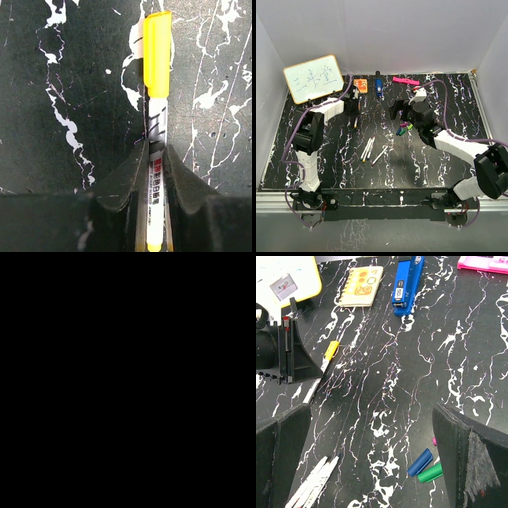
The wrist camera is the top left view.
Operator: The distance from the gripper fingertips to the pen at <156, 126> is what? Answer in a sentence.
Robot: Measured at the fingertips, my distance to the pen at <156, 126> is 0.6in.
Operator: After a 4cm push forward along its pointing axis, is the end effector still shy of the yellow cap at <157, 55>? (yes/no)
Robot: no
